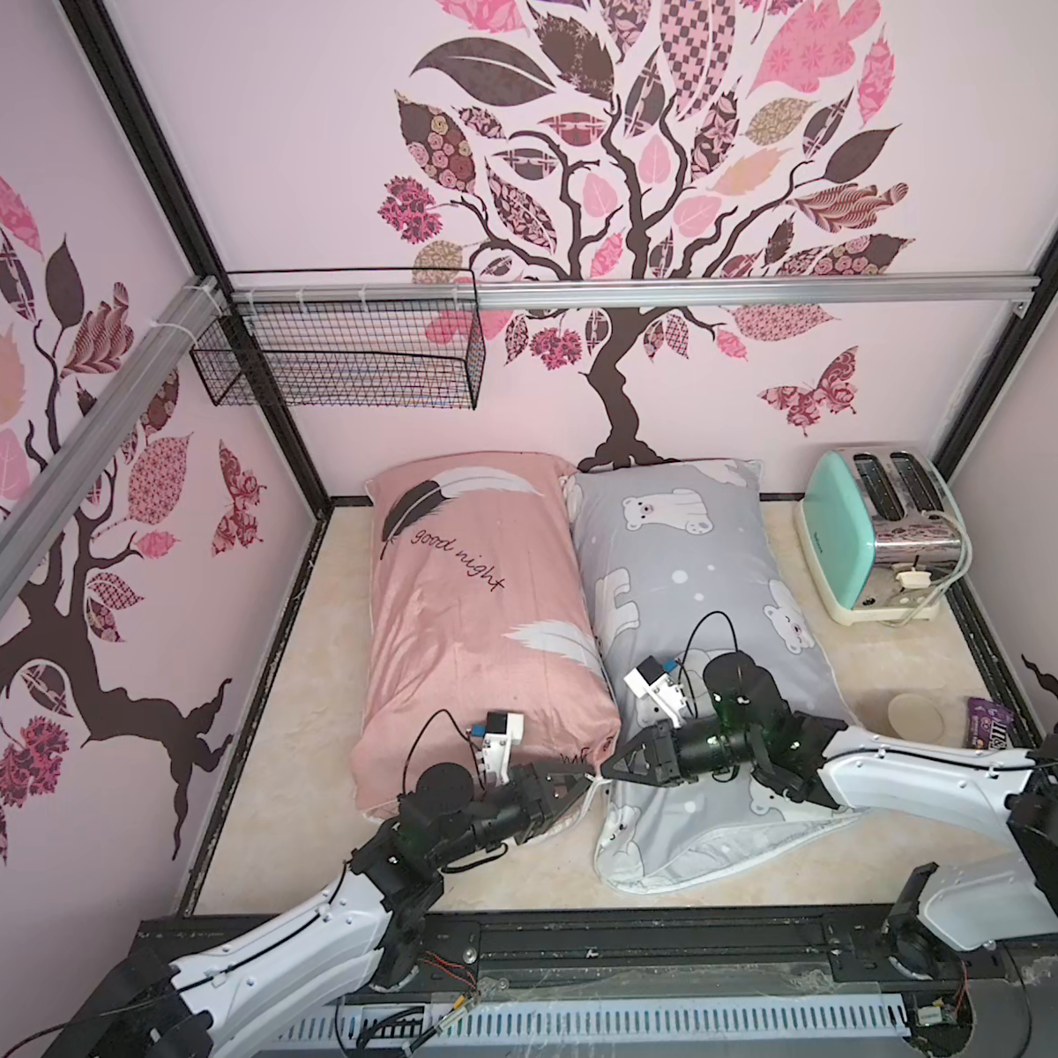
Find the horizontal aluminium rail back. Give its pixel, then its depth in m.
(366, 292), 0.927 m
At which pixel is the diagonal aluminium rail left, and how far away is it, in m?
(195, 310), 0.846 m
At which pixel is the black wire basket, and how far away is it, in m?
(352, 344), 0.978 m
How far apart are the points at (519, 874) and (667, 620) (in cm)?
38.0
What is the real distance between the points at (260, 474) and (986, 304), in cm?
121.0
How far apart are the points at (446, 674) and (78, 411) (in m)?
0.504
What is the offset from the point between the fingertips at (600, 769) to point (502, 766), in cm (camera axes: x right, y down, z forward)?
-11.4, -0.9, -1.8
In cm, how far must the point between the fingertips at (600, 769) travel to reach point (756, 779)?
19.0
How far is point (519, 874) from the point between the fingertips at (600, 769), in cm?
19.4
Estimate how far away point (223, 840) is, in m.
0.834
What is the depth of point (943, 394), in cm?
114.8
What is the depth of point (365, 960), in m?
0.609
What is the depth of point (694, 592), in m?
0.890
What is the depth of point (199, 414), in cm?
85.1
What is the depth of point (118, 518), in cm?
75.2
